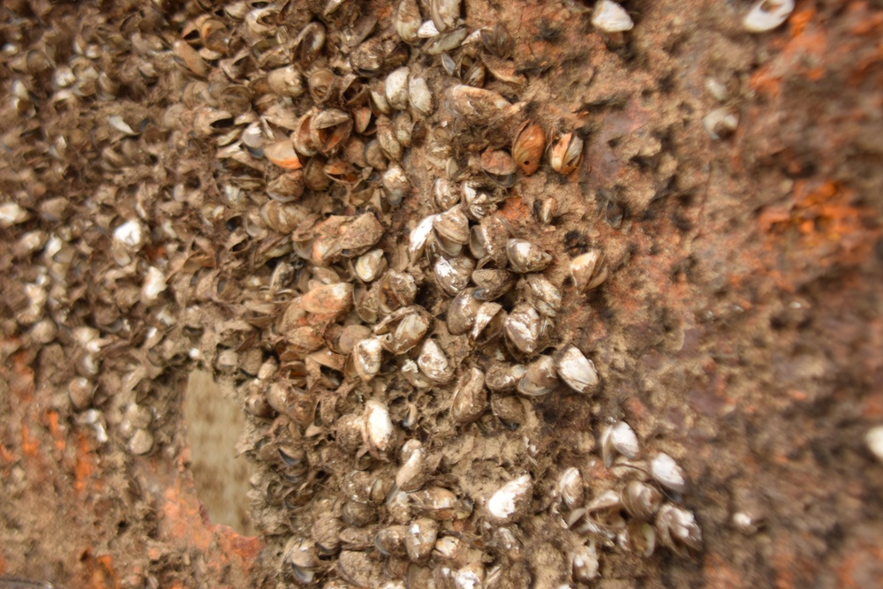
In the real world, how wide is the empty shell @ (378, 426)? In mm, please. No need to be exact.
10 millimetres
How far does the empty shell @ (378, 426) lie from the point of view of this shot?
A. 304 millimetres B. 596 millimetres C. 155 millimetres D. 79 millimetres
A. 304 millimetres
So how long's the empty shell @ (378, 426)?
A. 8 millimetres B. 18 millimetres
B. 18 millimetres
